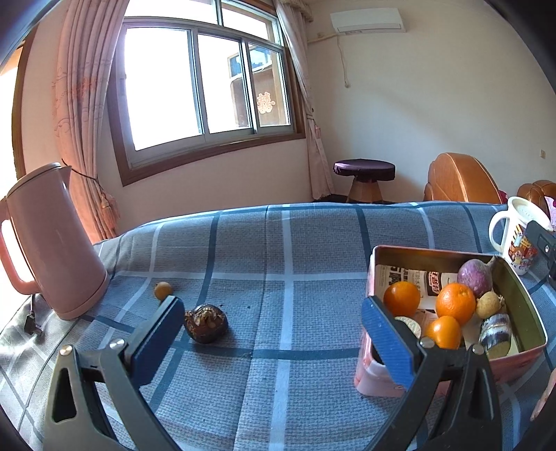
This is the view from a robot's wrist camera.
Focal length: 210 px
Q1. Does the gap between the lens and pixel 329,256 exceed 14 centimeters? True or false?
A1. True.

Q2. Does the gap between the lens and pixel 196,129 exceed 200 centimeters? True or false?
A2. False.

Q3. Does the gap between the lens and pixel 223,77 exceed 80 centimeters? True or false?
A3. True.

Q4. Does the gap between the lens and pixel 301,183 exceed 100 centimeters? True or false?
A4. True.

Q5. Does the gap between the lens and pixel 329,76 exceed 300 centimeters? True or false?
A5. False.

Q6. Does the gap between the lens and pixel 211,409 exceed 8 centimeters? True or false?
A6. True.

